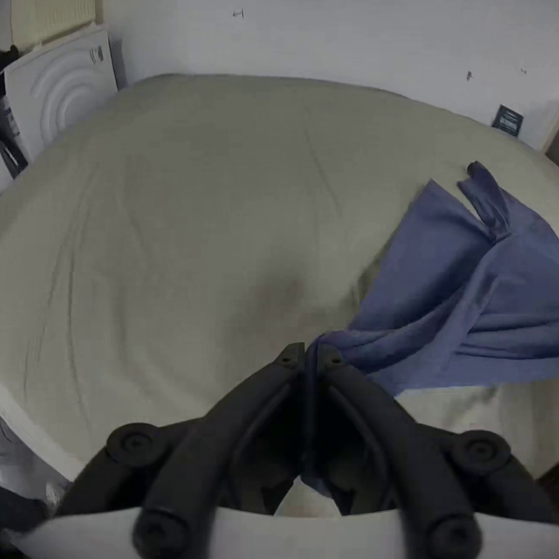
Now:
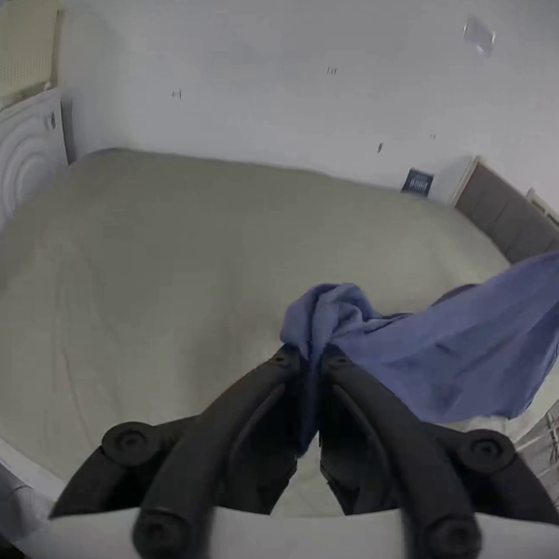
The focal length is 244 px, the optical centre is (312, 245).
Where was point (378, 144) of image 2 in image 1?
[464, 72]
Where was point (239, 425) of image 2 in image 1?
on the gripper
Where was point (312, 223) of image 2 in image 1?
[406, 133]
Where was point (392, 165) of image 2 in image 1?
[480, 97]
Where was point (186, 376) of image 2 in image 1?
[234, 291]
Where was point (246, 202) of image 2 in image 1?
[325, 107]
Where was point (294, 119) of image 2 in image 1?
[373, 37]
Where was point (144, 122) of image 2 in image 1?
[202, 46]
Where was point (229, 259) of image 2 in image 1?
[309, 151]
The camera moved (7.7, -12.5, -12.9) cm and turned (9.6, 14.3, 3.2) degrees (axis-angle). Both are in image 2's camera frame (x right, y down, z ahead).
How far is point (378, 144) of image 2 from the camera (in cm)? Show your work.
In image 1: (464, 72)
Lens distortion: too large to triangulate
Estimated depth ≈ 109.4 cm
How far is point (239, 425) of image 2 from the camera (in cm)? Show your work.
In image 1: it moves with the camera, so can't triangulate
Estimated depth ≈ 5.5 cm
